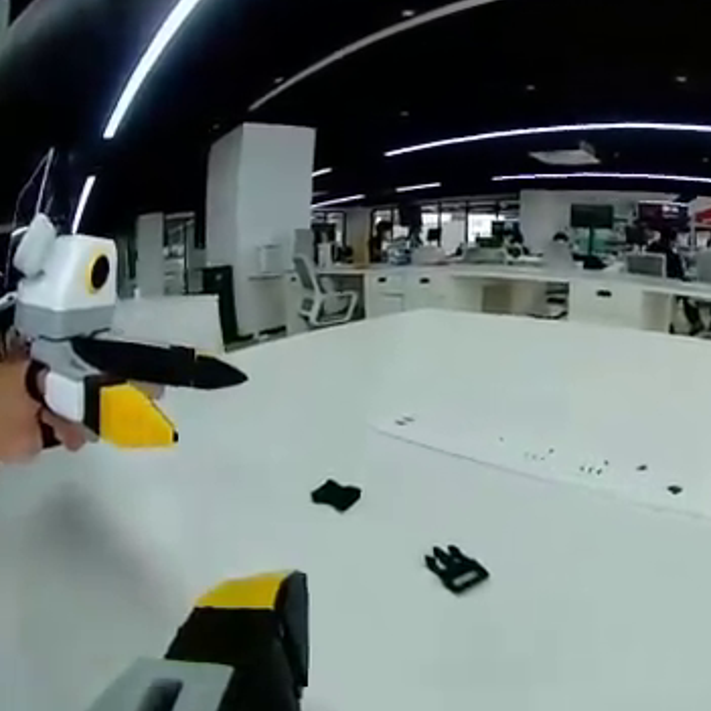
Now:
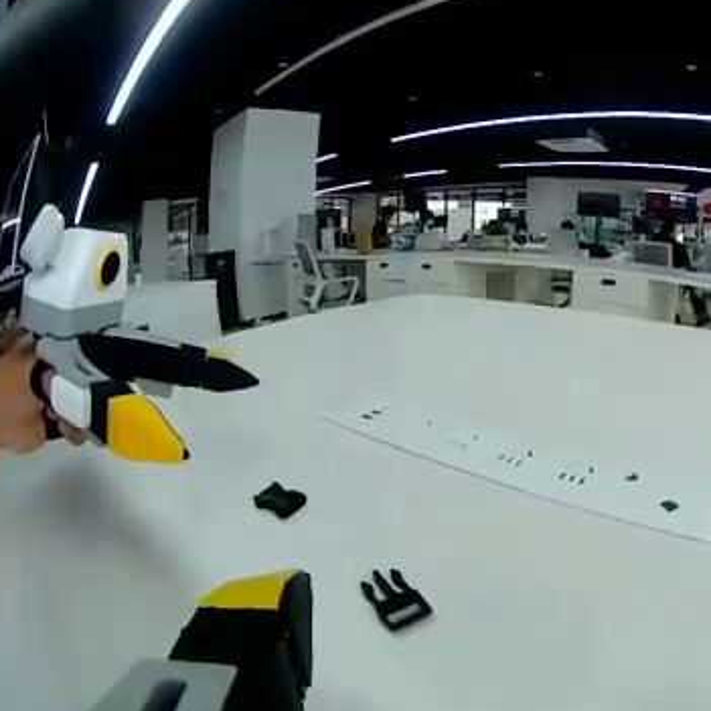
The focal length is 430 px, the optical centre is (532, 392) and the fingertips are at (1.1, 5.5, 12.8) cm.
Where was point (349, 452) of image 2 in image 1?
[390, 454]
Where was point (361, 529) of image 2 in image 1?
[409, 517]
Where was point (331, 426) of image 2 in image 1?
[368, 432]
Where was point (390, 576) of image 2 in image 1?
[448, 550]
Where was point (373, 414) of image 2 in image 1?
[406, 421]
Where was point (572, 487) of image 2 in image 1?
[590, 477]
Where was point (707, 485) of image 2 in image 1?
[708, 471]
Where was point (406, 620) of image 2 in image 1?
[466, 584]
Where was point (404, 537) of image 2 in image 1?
[452, 521]
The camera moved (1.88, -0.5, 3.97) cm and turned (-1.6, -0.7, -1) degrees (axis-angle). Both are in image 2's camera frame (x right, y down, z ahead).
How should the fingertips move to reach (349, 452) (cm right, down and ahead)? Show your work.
Match in image 1: (390, 454)
Lens distortion: too large to triangulate
Depth by eye ≈ 26.5 cm
Right of the camera ≈ -12.2 cm
Down from the camera ≈ 4.0 cm
From the fingertips = (right, down, depth) - fingertips = (-12.2, 4.0, 26.5) - (1.1, 5.5, 12.8) = (-13.3, -1.5, 13.7) cm
Would the fingertips close on that exact spot? no
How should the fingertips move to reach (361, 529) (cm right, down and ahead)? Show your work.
Match in image 1: (409, 517)
Lens distortion: too large to triangulate
Depth by eye ≈ 19.5 cm
Right of the camera ≈ -8.6 cm
Down from the camera ≈ 6.9 cm
From the fingertips = (right, down, depth) - fingertips = (-8.6, 6.9, 19.5) - (1.1, 5.5, 12.8) = (-9.7, 1.4, 6.7) cm
Would the fingertips close on that exact spot? no
